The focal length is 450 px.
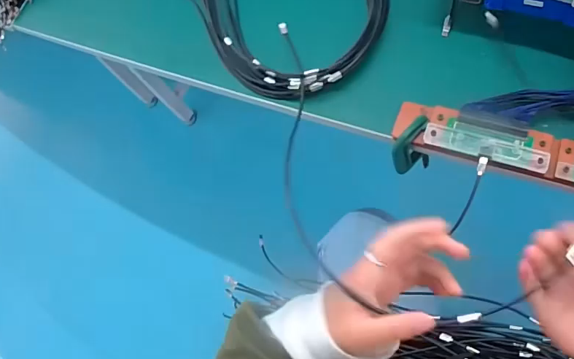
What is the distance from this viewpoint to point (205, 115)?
1.468 metres

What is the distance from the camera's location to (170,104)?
4.798 ft

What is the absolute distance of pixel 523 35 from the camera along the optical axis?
19.13 inches

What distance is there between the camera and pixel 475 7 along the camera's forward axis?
52.4 centimetres

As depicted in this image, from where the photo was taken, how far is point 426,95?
1.637ft

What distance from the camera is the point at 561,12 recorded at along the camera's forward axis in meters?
0.473

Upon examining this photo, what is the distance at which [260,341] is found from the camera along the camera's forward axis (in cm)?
34.4
